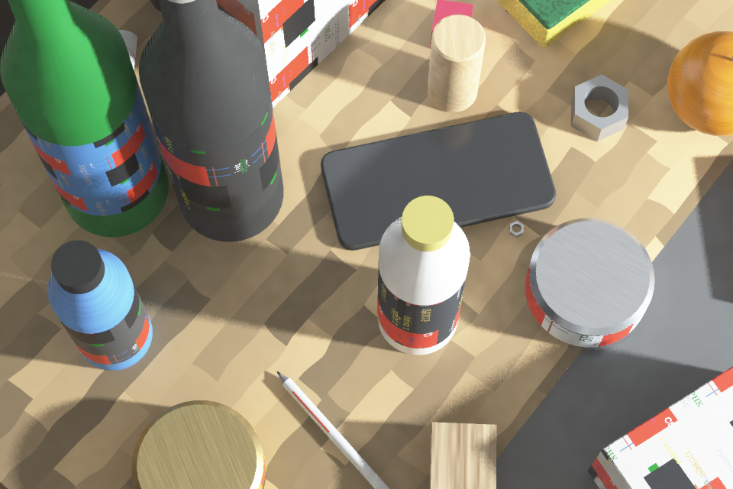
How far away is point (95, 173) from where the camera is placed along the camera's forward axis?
2.937 feet

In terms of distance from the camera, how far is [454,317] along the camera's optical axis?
0.925m

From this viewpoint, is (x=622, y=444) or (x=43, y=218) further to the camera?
(x=43, y=218)

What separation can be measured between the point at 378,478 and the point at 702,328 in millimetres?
249

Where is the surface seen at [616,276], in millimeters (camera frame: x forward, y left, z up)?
(949, -169, -21)

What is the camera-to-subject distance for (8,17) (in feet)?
4.586

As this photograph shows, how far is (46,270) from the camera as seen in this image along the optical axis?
0.988 meters

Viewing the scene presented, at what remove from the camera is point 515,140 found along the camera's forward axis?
1015 millimetres

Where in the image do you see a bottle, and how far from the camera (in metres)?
(421, 276), 0.839 metres

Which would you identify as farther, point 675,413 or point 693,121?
point 693,121

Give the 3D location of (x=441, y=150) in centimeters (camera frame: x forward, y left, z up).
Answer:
(101.2, -5.4, 6.7)

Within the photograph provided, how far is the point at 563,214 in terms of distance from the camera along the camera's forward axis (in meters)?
1.003

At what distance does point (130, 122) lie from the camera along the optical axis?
34.38 inches

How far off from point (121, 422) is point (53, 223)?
0.510 feet

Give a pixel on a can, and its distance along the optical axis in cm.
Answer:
(589, 282), 94.7 cm

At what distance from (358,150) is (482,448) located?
0.781 feet

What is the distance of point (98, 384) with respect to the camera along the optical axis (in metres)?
0.957

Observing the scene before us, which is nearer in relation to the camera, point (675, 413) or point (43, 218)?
point (675, 413)

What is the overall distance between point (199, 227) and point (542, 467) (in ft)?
0.943
